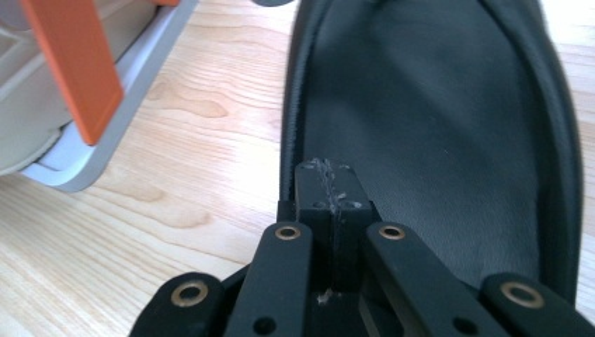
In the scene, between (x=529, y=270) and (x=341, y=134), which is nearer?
(x=529, y=270)

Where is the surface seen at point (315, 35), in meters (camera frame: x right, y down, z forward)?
(0.011, -0.078, 0.180)

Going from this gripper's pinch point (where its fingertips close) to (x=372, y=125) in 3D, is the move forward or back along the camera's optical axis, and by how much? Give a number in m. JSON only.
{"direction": "forward", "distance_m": 0.039}

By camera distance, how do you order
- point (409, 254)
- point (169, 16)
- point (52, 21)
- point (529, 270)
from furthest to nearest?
point (169, 16) > point (52, 21) > point (529, 270) > point (409, 254)

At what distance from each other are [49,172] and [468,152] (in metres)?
0.227

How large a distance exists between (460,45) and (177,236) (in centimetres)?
17.6

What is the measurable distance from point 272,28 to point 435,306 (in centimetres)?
18.6

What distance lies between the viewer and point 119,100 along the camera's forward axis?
0.611 feet

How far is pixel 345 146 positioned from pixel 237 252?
0.243 ft

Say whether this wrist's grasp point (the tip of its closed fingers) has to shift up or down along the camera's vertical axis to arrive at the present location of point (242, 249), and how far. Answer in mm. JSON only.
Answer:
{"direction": "down", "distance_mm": 33}

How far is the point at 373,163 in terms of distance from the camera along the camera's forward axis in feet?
0.457

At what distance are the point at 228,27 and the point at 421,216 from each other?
172 millimetres

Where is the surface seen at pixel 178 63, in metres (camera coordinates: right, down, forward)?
(-0.079, -0.070, 0.205)

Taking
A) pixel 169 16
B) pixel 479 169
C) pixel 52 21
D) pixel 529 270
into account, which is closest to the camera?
pixel 529 270

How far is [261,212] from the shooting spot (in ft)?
0.503

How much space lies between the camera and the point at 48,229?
18.4cm

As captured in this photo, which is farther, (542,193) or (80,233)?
(80,233)

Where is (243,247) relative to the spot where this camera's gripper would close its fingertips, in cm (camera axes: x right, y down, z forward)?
(-3.5, 3.2, 3.7)

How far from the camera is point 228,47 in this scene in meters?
0.198

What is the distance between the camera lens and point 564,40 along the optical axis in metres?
0.145

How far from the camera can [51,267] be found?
17.4 cm

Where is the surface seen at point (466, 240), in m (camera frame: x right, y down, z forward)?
(0.059, 0.025, 0.105)

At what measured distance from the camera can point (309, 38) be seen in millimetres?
179

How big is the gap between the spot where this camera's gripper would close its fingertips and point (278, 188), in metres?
0.046

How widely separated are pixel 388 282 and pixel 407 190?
0.072m

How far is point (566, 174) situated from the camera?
0.329 feet
